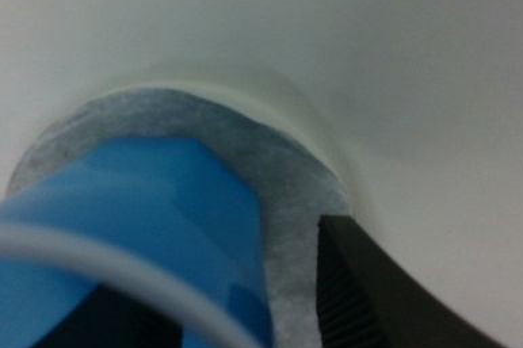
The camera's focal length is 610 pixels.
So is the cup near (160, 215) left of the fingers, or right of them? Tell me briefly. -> The cup near (160, 215) is positioned to the gripper's left.
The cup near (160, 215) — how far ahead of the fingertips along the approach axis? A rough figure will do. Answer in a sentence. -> Along where the gripper points, the separation between its tips and the cup near (160, 215) is 1 centimetre.
